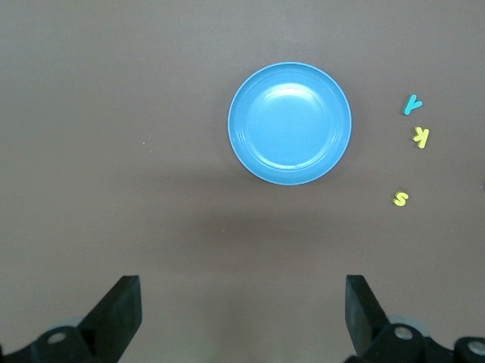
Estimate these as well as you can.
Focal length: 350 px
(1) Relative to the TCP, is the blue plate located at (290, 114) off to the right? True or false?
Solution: True
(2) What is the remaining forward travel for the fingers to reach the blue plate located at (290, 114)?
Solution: Approximately 0.416 m
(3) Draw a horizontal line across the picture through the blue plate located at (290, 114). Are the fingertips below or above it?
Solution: Below
